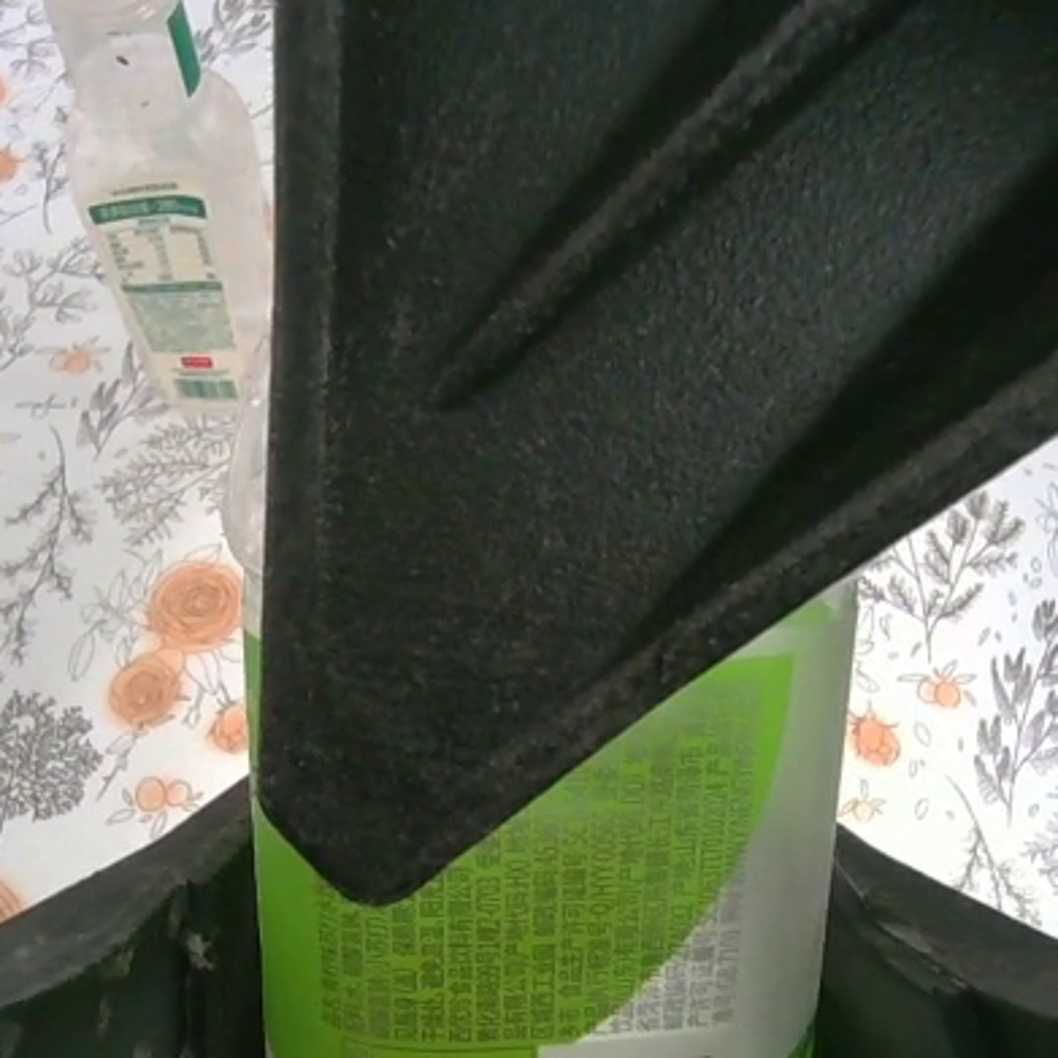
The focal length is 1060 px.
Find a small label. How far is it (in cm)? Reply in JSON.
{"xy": [152, 236], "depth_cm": 37.7}
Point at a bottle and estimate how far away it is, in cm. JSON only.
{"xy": [158, 128], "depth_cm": 34.5}
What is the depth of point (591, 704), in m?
0.068
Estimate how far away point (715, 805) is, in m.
0.082
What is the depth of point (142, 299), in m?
0.401
